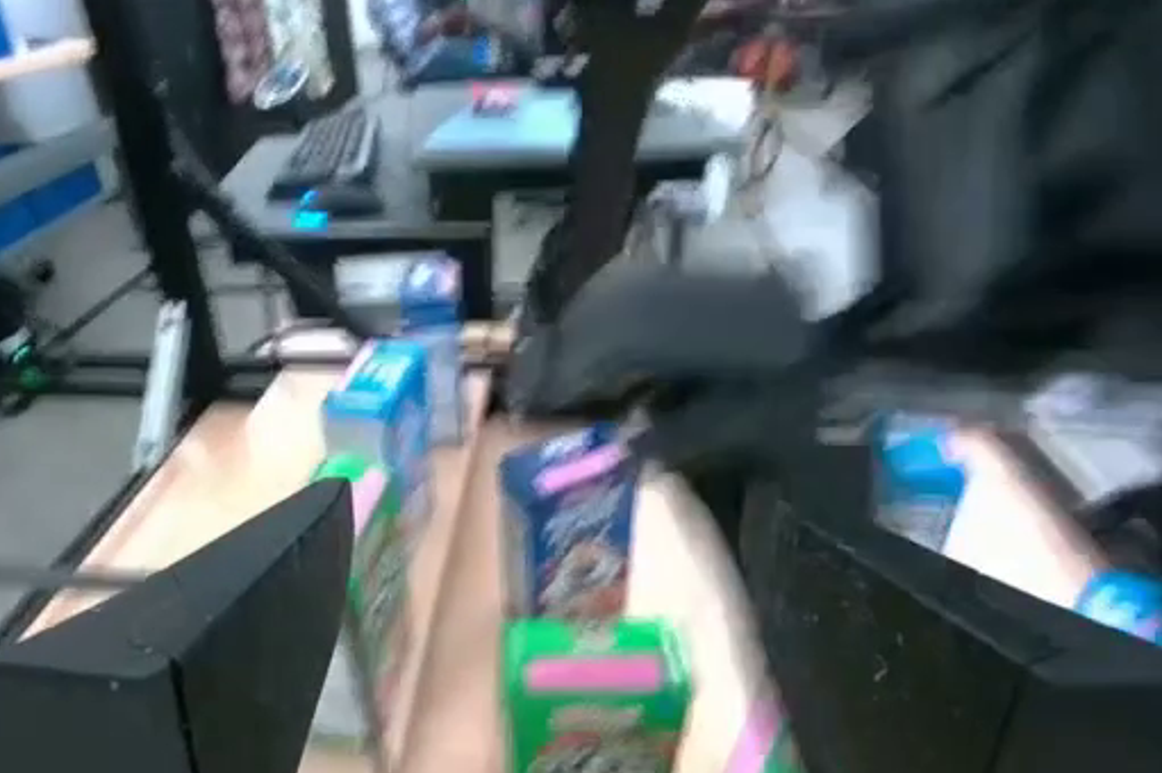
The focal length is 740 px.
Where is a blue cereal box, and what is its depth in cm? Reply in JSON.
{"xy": [374, 408], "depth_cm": 40.3}
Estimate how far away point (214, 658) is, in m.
0.063
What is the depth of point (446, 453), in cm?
57.2
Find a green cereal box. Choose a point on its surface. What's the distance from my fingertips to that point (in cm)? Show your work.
Where the fingertips would meet: pixel (552, 510), depth: about 10.9 cm
Green cereal box: pixel (596, 678), depth: about 29.8 cm
Forward = object depth - fingertip depth = 29.8 - 10.9 = 18.9 cm
Right of the fingertips: about 3.7 cm
Down from the fingertips: about 10.1 cm
Distance = sqrt(forward^2 + right^2 + down^2) = sqrt(18.9^2 + 3.7^2 + 10.1^2) = 21.7 cm
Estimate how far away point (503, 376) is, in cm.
73.4
